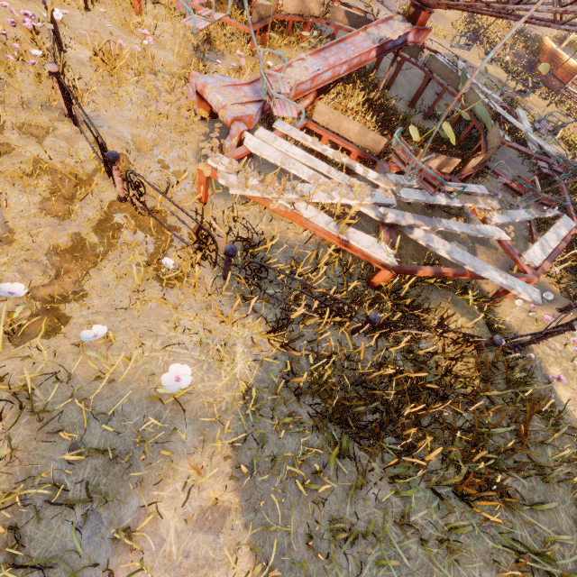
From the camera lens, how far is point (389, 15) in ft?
20.9

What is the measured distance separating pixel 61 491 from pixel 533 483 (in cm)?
494

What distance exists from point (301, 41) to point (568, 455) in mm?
11444

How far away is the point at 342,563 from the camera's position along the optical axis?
2559 millimetres

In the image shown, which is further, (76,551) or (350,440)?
(350,440)

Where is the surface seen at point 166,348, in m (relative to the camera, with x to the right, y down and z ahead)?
(-1.40, 0.69, 3.31)

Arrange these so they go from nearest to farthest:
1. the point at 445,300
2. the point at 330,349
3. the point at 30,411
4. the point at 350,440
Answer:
1. the point at 30,411
2. the point at 350,440
3. the point at 330,349
4. the point at 445,300

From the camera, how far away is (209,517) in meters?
2.54

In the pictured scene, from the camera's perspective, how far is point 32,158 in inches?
157

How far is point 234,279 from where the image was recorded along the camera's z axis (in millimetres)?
3990

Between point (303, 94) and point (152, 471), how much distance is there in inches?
263

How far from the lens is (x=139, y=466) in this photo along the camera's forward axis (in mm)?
2635

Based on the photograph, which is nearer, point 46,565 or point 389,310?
point 46,565

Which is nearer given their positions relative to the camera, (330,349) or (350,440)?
(350,440)

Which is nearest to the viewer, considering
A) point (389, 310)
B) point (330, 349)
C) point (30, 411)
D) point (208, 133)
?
point (30, 411)

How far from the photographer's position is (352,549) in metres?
2.62

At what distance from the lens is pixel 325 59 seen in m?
5.88

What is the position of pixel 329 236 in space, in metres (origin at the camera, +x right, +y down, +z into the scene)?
(0.60, -0.76, 4.24)

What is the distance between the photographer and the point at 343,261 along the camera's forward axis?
4852 millimetres

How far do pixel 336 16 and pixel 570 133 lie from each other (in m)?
12.5

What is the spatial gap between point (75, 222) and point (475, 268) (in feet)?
19.9

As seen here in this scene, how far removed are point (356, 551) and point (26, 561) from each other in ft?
8.73

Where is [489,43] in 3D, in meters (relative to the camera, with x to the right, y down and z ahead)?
(12.09, -14.69, 17.31)
